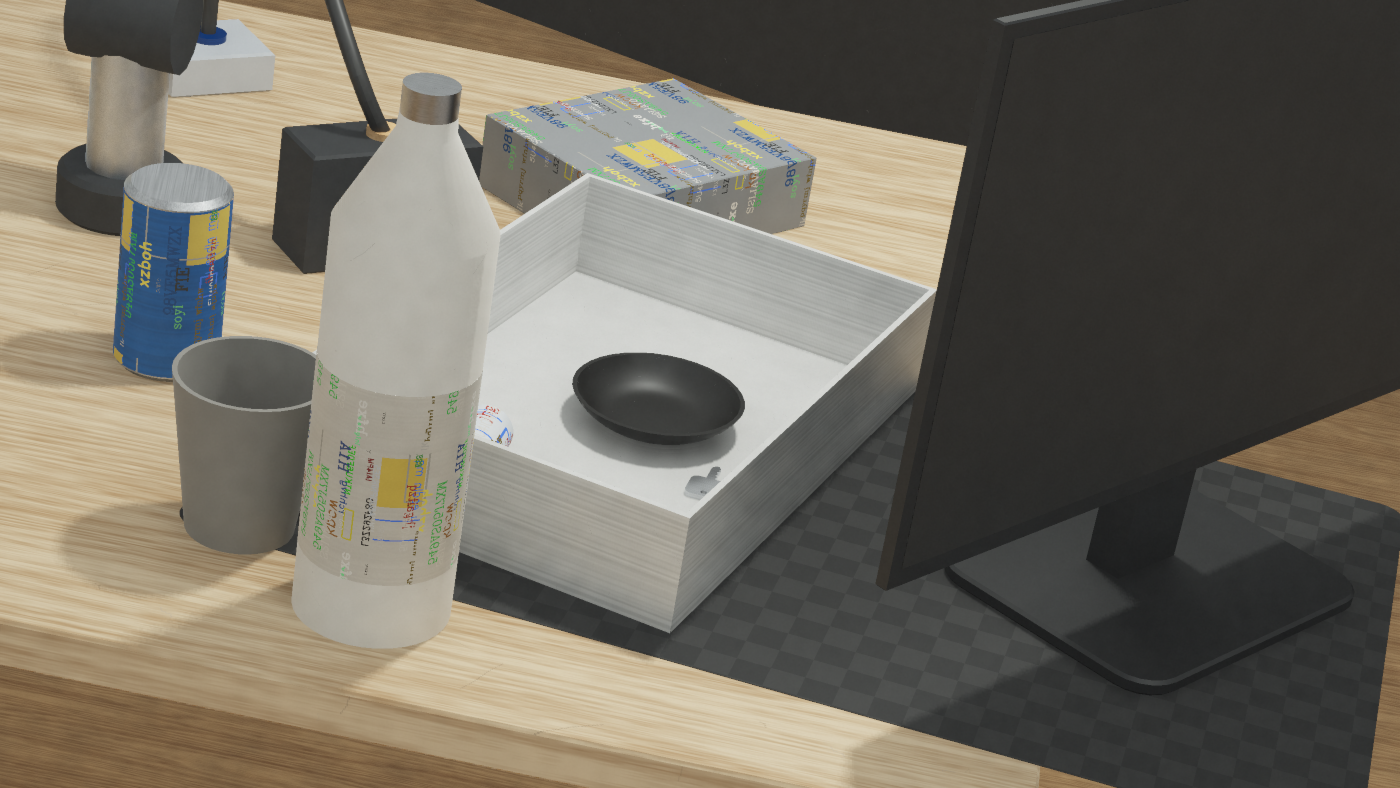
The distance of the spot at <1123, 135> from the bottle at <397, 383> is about 0.40 m.
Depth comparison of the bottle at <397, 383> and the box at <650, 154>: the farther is the box.
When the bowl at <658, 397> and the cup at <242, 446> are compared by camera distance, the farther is the bowl.
